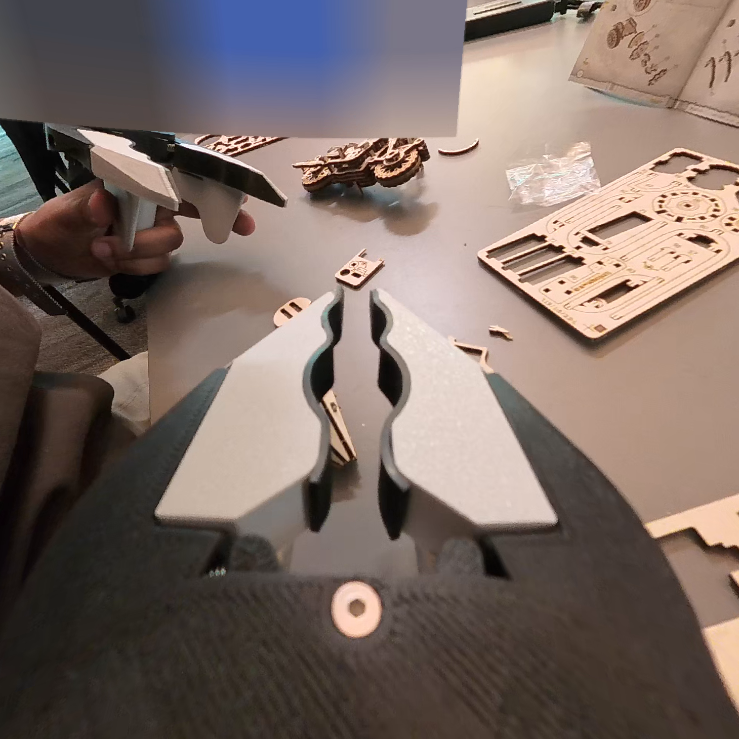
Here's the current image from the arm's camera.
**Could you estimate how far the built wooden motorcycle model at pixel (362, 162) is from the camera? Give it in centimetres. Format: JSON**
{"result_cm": 29.9}

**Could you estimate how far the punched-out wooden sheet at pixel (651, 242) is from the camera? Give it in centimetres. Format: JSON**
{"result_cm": 22.4}

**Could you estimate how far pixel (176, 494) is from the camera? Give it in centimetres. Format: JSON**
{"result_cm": 6.9}

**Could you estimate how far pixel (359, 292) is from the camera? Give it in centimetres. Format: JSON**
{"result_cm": 26.0}

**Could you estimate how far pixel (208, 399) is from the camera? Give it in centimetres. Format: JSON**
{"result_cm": 8.7}

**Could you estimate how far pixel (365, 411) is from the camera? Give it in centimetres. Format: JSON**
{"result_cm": 20.9}

